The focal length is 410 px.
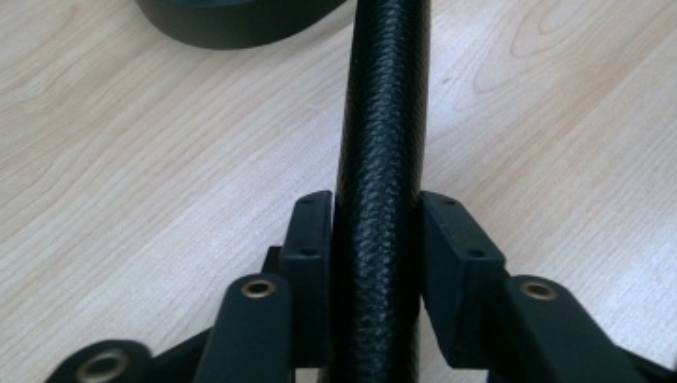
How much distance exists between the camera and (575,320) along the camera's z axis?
6.3cm

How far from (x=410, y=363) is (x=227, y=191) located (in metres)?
0.135

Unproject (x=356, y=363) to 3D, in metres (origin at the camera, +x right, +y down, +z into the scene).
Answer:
(0.004, 0.036, 0.083)

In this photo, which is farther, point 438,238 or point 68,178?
point 68,178

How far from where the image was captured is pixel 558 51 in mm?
208

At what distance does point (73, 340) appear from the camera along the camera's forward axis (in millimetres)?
175

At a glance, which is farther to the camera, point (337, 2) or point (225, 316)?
point (337, 2)

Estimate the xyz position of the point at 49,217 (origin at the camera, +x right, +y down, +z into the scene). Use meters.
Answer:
(-0.145, 0.013, 0.200)

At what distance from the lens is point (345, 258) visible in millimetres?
93

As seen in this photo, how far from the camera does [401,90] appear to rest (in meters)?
0.111

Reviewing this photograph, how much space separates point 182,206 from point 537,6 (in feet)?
0.700

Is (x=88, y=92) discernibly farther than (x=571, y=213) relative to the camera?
Yes

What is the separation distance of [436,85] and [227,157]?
0.112 metres

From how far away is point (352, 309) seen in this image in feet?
0.288

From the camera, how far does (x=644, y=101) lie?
7.57 inches

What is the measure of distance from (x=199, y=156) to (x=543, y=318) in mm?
180

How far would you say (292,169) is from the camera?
19.7 cm

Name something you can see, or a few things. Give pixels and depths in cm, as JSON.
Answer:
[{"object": "case", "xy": [382, 163], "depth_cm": 10.0}]
